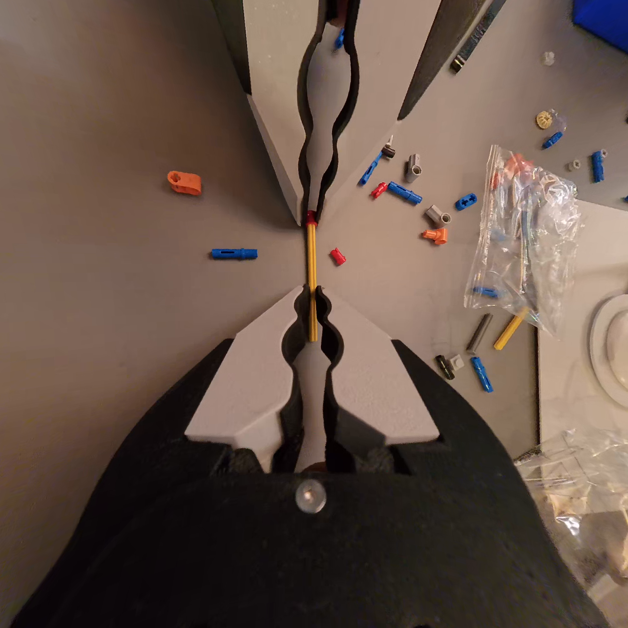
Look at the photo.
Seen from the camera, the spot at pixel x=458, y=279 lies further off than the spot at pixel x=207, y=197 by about 33 mm.
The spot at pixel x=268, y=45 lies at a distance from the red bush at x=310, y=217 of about 73 mm.
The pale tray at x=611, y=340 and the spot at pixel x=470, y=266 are 119 mm apart.
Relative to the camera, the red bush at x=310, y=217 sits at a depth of 153 mm.
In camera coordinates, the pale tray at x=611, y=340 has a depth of 191 mm.
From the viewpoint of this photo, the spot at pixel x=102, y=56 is 140 mm away.
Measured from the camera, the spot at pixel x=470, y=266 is 183 mm away.
